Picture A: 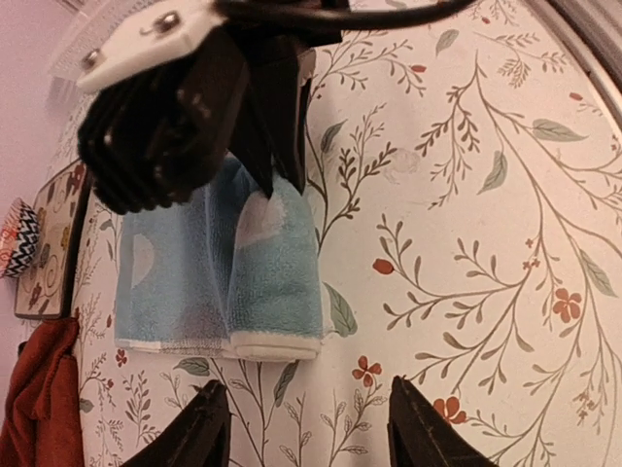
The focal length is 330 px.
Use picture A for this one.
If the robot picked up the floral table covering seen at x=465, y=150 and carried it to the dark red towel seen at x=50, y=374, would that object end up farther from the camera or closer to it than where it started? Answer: farther
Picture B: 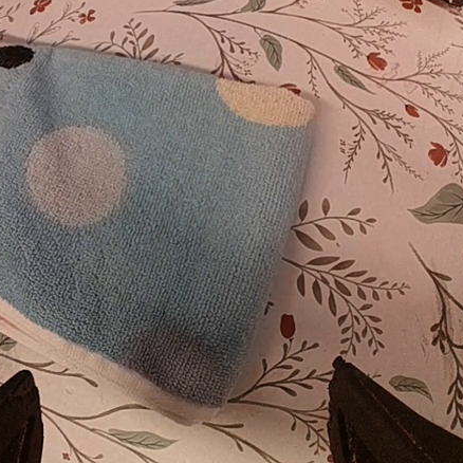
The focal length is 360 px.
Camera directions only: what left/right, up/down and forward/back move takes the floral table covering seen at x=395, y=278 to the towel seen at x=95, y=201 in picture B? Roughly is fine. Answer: left: 5 inches, then up: 1 inch, then forward: 1 inch
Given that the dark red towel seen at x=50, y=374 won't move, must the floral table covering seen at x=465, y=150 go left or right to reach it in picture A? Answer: left
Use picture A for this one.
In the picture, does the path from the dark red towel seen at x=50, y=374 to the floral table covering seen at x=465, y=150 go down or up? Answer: up
